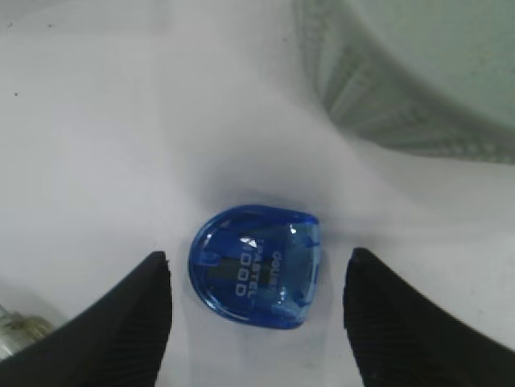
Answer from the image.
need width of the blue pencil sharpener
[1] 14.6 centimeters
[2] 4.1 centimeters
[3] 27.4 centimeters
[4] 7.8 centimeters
[2]
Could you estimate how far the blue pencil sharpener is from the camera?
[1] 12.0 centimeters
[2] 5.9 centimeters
[1]
